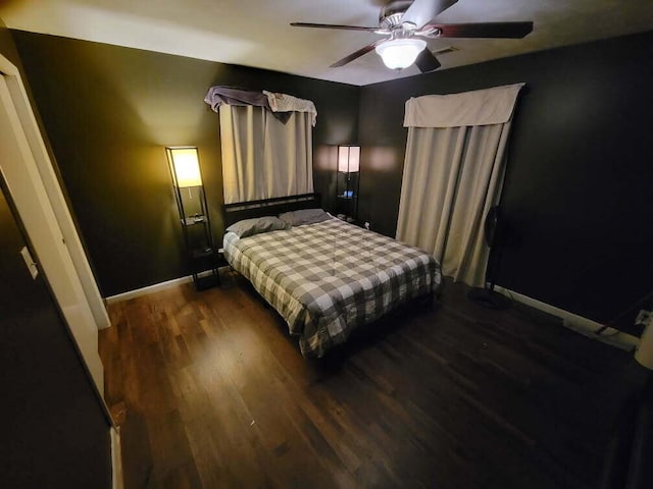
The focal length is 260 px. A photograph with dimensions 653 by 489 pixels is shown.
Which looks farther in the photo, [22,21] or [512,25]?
[22,21]

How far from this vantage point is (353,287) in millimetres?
2037

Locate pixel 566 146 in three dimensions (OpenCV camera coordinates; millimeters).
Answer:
(2174, -891, 2354)

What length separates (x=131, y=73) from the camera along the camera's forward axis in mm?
2438

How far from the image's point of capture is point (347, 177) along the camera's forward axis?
4152mm

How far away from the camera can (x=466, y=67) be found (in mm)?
2857

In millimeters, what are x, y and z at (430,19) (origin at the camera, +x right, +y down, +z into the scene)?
(528, -1146, 1325)

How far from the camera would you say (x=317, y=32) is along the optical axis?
79.0 inches

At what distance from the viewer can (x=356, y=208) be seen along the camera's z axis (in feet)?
14.2

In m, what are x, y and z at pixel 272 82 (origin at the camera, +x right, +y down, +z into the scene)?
(-0.66, -2.01, 3.21)

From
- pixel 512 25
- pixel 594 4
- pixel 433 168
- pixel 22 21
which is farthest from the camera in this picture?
pixel 433 168

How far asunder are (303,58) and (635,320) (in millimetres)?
3831

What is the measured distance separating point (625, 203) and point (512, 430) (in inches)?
81.0

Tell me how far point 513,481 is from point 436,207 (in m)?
2.70

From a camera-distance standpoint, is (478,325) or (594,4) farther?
(478,325)

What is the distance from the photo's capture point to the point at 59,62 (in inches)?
84.5

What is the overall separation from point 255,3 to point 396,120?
2.55 m

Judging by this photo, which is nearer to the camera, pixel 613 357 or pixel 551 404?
pixel 551 404

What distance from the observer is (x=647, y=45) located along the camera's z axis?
74.9 inches

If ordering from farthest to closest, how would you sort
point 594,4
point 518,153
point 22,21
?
point 518,153 > point 22,21 > point 594,4

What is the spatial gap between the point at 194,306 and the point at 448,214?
10.3 feet

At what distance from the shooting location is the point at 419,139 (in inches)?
135

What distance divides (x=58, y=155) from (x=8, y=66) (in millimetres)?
788
